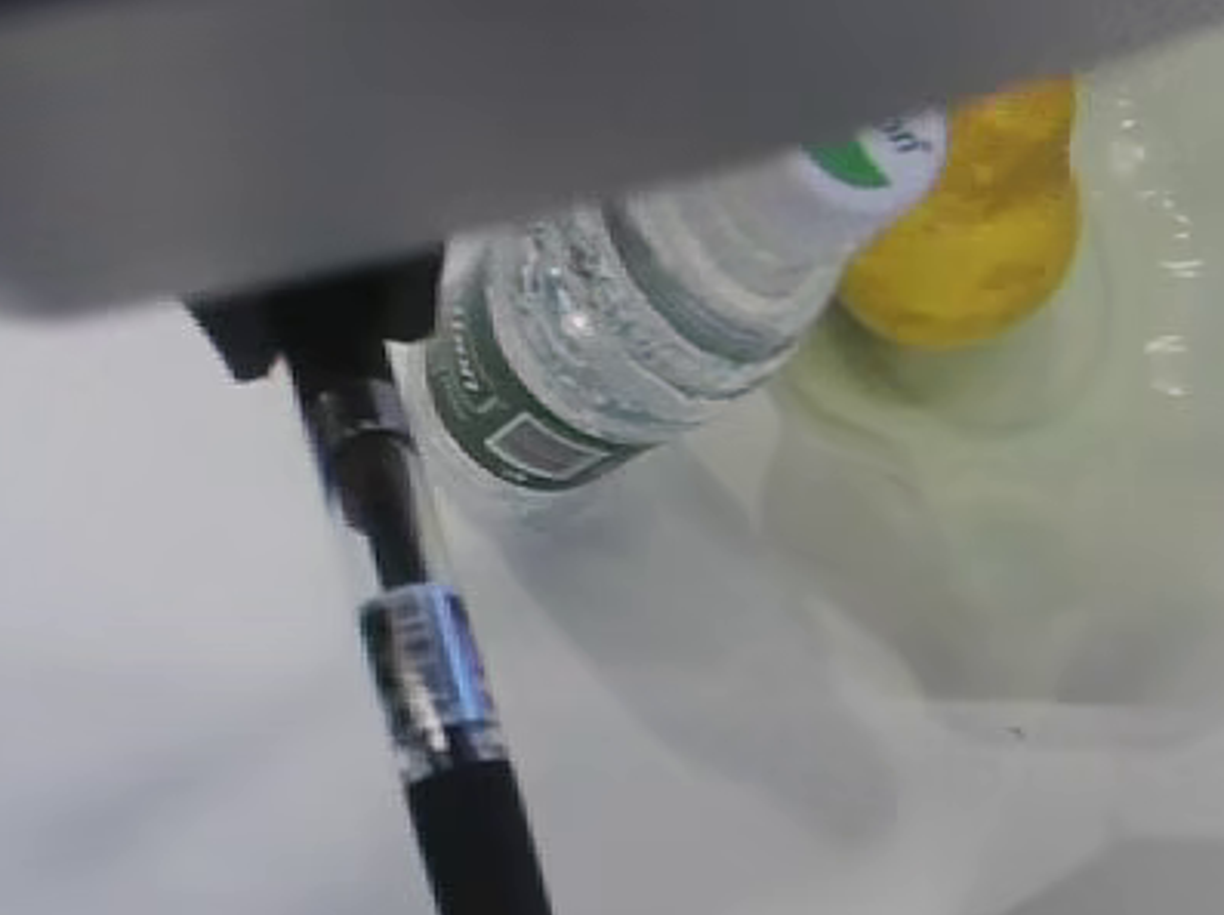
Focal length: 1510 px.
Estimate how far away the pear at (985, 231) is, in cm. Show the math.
True size ≈ 7.3 cm
Edge pixels: (909, 347), (1075, 95)
Size in the image = √((1075 - 909)² + (347 - 95)²) = 302 px
Depth = focal length · true size / size in the image = 1510 · 7.3 / 302 = 36.5 cm
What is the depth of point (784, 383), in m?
0.42
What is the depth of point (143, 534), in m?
0.37
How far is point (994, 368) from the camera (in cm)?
44.6
